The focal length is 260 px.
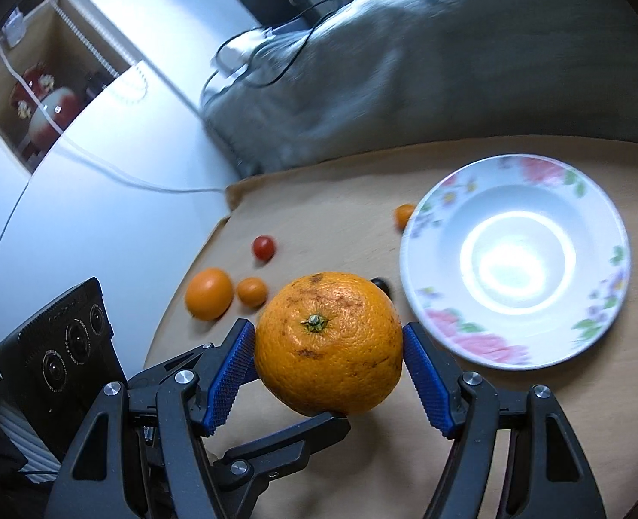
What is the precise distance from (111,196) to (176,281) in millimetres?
204

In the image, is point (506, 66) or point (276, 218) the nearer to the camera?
point (506, 66)

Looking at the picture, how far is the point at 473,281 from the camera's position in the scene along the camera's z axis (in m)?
0.174

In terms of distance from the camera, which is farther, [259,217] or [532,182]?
[259,217]

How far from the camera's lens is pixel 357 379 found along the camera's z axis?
99mm

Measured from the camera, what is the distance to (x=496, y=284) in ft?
0.532

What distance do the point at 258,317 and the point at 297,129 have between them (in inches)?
9.99

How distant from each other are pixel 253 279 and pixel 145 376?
18.8 cm

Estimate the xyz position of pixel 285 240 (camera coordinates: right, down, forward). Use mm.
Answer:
(-46, -26, 357)

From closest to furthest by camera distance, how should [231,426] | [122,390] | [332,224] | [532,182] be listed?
1. [122,390]
2. [532,182]
3. [231,426]
4. [332,224]

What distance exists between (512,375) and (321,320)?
5.23 inches

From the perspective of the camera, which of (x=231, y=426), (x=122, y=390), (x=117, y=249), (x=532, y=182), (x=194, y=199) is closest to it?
(x=122, y=390)

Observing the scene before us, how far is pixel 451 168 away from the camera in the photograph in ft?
0.791

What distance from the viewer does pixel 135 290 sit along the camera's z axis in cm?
39.3

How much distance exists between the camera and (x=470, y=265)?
18.2 centimetres

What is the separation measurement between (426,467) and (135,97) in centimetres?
62.9

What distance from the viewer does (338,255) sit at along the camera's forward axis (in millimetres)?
282

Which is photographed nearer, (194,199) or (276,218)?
(276,218)

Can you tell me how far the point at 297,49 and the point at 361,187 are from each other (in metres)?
0.190

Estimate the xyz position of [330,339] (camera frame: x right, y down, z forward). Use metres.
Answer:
(0.005, 0.032, 0.104)

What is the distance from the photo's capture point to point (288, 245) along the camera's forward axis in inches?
13.62

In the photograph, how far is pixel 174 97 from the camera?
1.261ft

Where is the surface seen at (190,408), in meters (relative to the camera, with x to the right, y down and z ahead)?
(-0.041, 0.048, 0.068)
